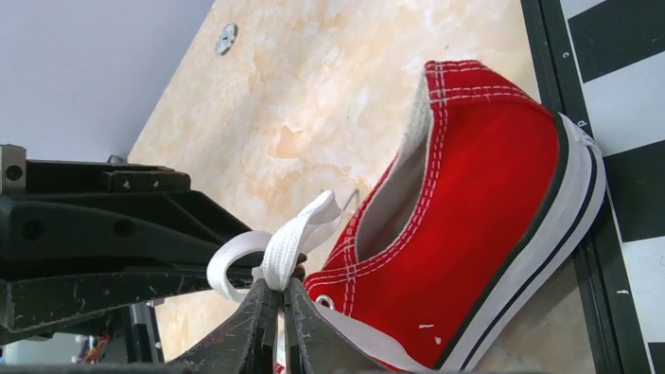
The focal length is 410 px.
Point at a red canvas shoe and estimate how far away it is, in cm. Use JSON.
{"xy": [472, 218], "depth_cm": 15.1}
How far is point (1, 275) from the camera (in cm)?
15.3
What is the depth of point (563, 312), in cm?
17.5
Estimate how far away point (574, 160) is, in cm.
14.2
